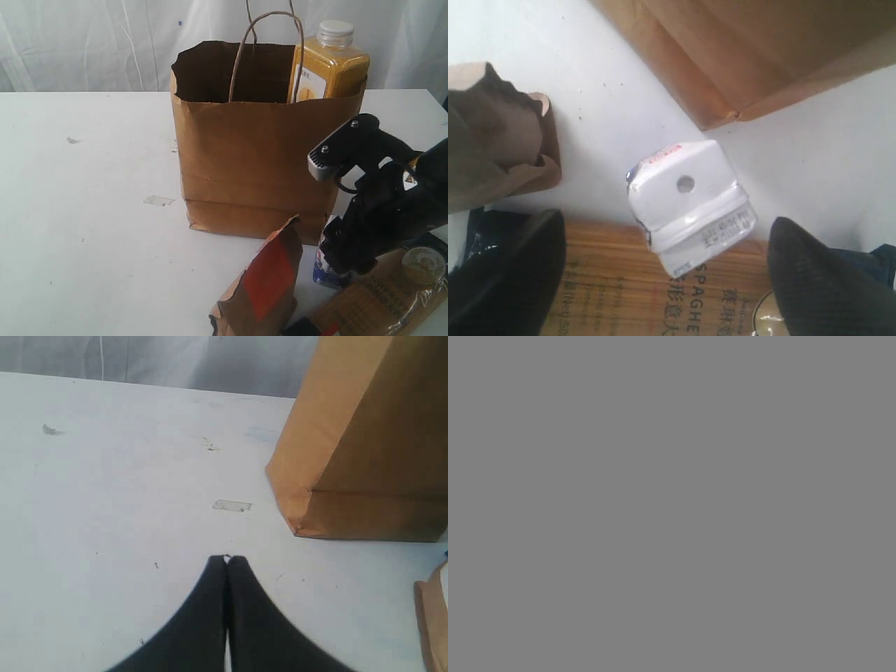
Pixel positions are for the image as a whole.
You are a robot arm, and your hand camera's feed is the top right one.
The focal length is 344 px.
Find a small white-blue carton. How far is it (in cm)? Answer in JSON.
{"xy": [686, 203], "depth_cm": 14.2}
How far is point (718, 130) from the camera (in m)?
0.25
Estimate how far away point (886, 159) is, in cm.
26.7
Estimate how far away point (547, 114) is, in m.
0.23
